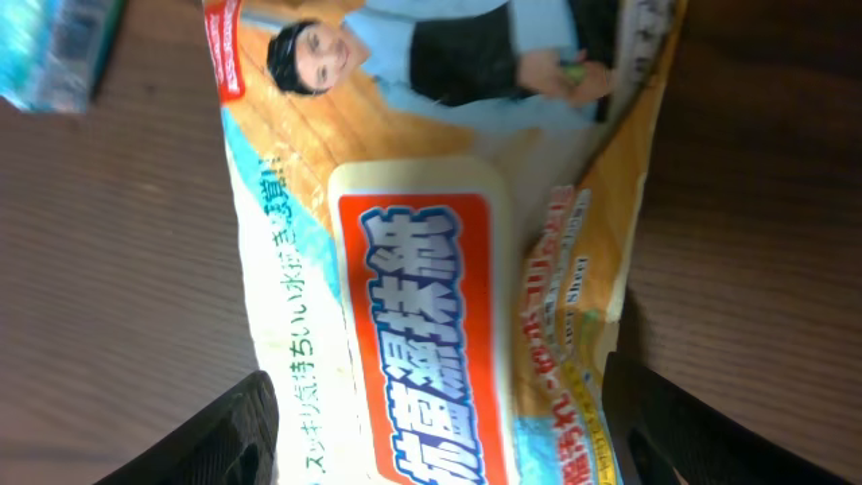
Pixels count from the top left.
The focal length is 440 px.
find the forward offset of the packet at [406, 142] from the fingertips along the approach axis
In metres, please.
approx. 0.022 m
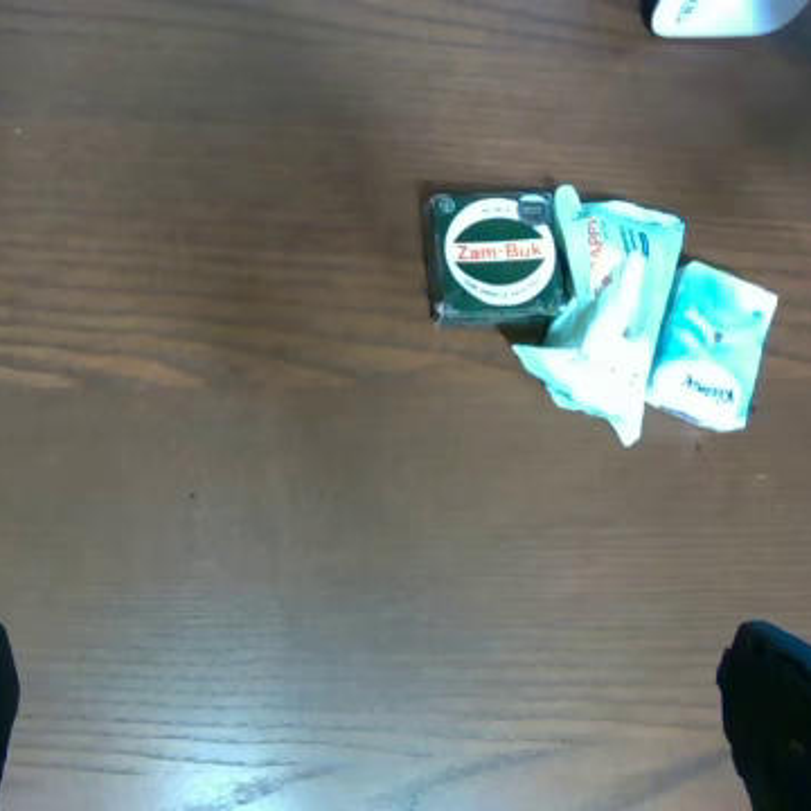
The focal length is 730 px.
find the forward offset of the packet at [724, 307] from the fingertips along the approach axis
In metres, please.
approx. 0.280 m
